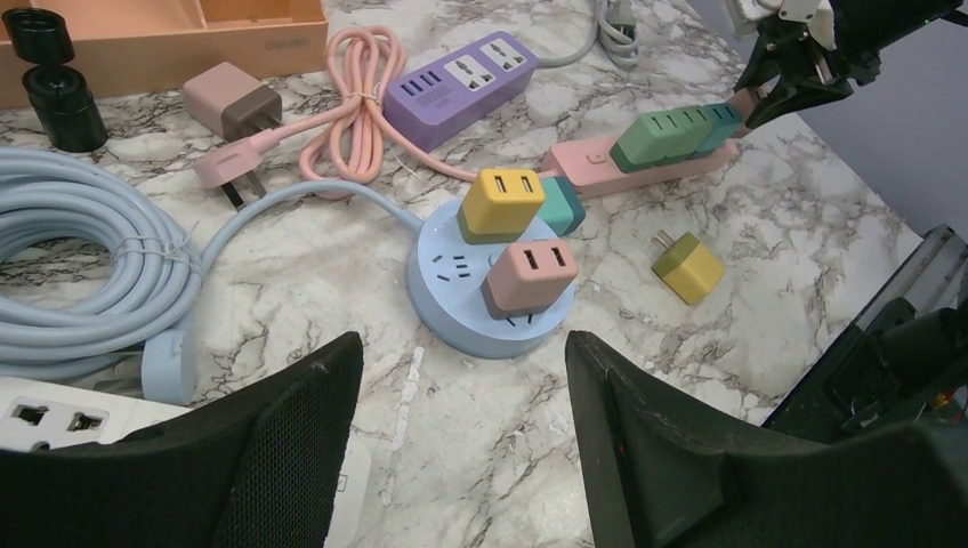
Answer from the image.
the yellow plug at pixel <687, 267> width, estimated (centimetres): 4
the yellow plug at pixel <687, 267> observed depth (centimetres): 38
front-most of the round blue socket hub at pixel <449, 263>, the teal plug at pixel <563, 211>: round blue socket hub
